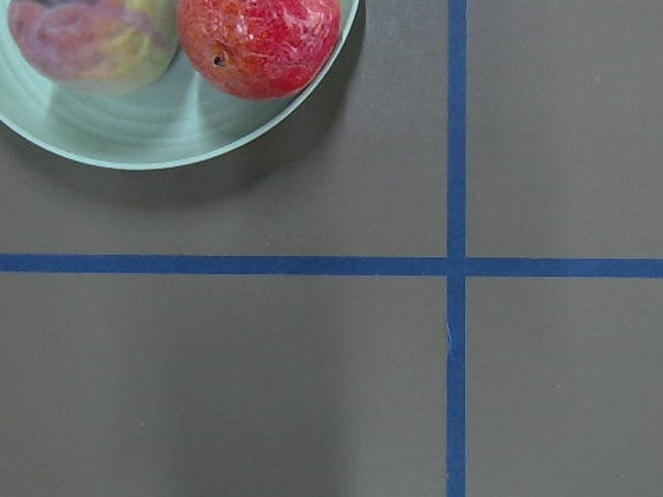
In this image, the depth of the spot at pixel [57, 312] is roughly 14 inches.
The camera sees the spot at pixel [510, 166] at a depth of 14 inches.
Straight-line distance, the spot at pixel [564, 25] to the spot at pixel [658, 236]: 5 inches.
